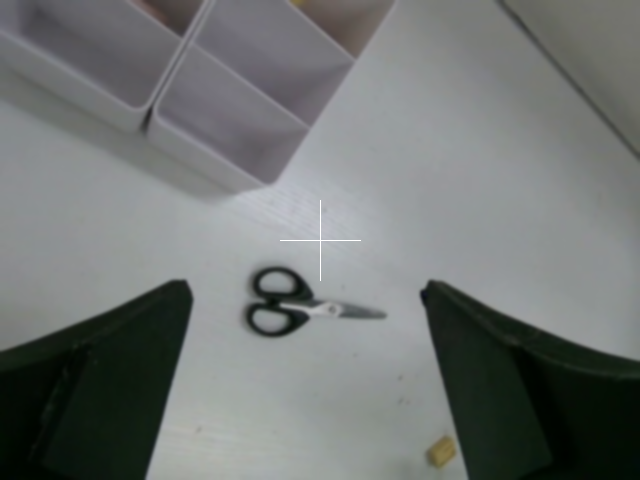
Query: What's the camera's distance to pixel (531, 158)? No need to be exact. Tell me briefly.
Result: Estimated at 22 in.
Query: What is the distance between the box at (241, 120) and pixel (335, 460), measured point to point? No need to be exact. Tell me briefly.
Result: Looks like 13 in.
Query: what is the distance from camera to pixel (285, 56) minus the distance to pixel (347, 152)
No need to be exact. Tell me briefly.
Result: Looks like -4 in.
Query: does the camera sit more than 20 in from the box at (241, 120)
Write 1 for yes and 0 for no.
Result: 0
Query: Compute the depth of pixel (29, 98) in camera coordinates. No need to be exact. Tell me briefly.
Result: It's 11 in away.
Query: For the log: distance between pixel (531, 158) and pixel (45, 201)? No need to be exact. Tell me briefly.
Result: 22 in
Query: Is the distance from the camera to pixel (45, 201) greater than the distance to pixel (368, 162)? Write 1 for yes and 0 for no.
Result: 0
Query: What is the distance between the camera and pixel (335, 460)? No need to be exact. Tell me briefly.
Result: Roughly 16 in from the viewpoint.
